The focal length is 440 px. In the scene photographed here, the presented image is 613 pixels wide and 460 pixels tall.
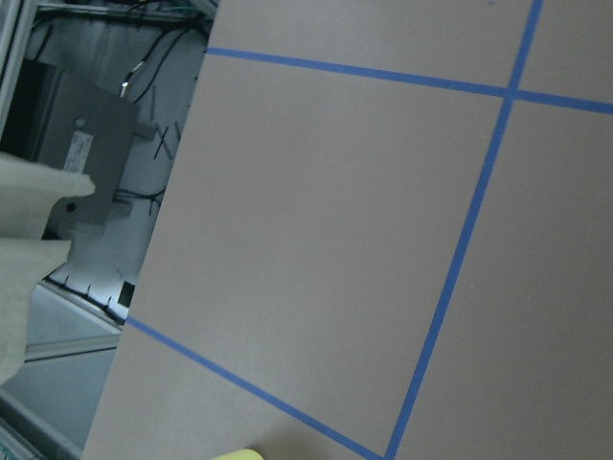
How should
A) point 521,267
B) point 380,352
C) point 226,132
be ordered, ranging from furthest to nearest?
point 226,132 → point 380,352 → point 521,267

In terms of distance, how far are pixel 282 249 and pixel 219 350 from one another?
0.16 m

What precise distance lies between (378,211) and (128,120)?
1.25 metres

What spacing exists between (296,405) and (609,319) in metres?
0.33

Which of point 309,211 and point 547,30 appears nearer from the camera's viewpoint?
point 547,30

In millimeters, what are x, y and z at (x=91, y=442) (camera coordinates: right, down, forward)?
(-320, 313, 658)

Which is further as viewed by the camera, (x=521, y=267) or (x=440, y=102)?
(x=440, y=102)

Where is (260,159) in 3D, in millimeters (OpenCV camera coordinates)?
(-60, -94, 577)

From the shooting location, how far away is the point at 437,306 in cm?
45.4

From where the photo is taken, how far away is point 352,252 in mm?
503

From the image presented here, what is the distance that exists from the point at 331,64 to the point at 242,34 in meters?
0.15

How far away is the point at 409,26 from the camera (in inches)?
19.76

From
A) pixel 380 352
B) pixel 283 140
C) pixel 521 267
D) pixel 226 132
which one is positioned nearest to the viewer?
pixel 521 267

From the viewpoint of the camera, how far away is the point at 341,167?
52.2cm

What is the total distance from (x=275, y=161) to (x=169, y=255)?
209mm

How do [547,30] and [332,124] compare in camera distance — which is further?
[332,124]

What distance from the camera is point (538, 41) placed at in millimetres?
437

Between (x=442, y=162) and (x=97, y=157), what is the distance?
1259 millimetres

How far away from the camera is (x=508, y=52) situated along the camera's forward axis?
0.45 meters

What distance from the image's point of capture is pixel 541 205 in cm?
42.0

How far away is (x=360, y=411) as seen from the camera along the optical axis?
47.8 centimetres

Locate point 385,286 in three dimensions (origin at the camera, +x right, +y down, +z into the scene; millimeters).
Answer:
(86, 59, 481)

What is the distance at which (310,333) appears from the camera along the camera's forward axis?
517mm
